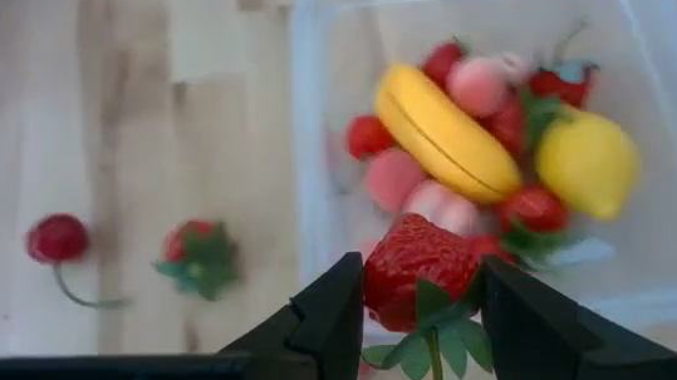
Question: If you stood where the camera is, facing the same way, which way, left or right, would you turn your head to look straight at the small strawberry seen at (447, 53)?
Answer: right

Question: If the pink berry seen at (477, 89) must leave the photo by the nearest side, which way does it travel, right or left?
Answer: right

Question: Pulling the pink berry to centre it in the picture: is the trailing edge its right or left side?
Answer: right

